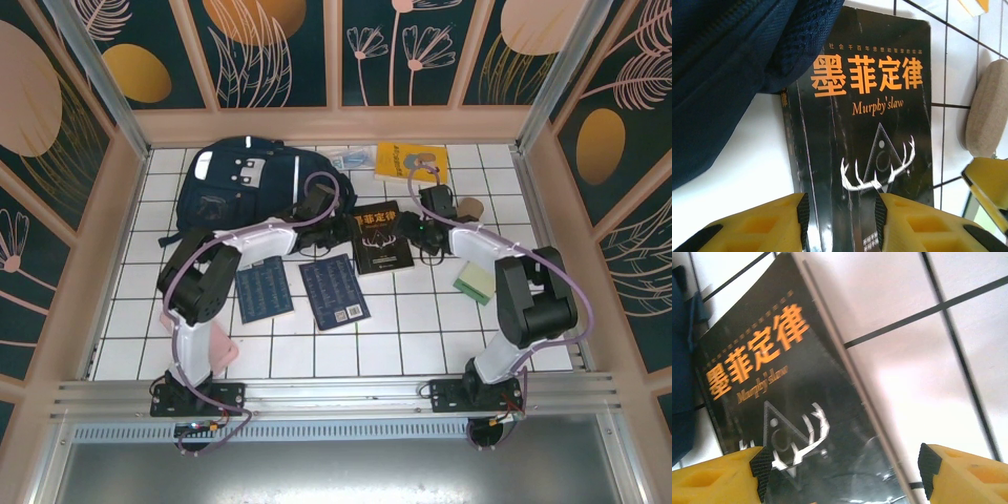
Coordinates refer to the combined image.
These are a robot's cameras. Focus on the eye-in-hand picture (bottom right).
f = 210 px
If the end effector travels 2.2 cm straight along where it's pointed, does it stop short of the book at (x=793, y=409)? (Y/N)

Y

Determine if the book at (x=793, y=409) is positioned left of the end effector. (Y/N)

Y

